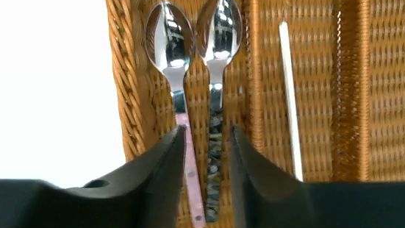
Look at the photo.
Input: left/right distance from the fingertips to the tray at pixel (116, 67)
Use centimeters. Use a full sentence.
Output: Measured left/right from the fingertips, the tray at pixel (116, 67) sits 6.7 centimeters left.
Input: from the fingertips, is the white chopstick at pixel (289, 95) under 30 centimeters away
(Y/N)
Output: Y
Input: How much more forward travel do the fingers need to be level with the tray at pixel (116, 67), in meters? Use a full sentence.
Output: Along where the gripper points, the separation between its tips and the tray at pixel (116, 67) is 0.065 meters.
